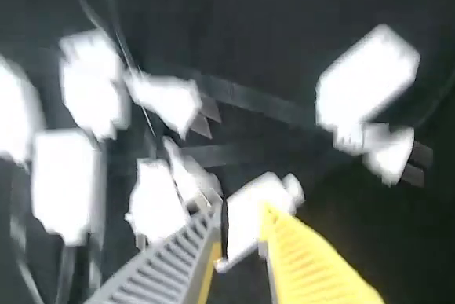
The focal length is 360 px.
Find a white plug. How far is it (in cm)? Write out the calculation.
Pixel: (67, 159)
Edges: (31, 184), (99, 189)
Size in pixels = √((99 − 31)² + (189 − 184)²) = 68 px
Actual size ≈ 3.7 cm
Distance = focal length × actual size / size in pixels = 360 × 3.7 / 68 = 19.6 cm
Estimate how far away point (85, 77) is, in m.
0.219
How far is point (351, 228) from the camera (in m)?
0.189
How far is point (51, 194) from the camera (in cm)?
19.7
